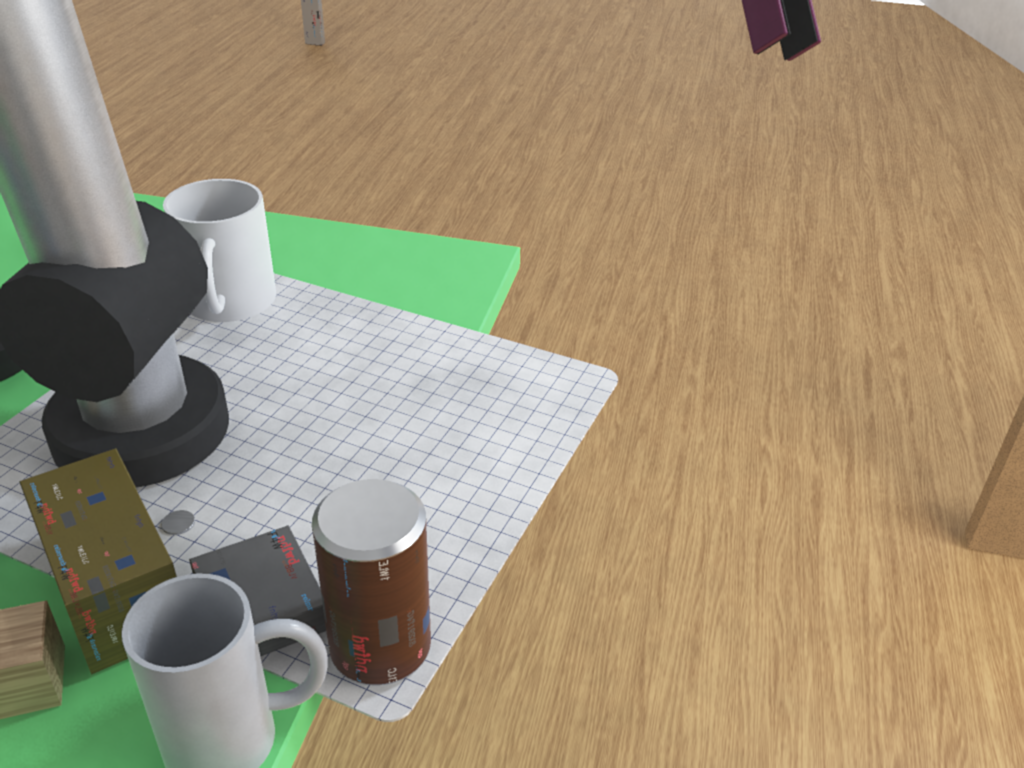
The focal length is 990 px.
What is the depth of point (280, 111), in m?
3.366
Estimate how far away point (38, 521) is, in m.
0.634
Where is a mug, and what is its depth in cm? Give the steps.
Position in the image: (220, 688)
Endpoints: (142, 697), (320, 638)
Span in pixels = √((320 - 142)² + (697 - 638)²) = 188 px
Actual span ≈ 9.6 cm
Depth = focal length × actual span / span in pixels = 990 × 9.6 / 188 = 50.6 cm
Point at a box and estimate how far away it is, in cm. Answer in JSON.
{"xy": [97, 548], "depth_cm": 61.7}
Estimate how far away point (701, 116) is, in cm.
342.1
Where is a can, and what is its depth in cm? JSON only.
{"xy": [374, 579], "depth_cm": 55.8}
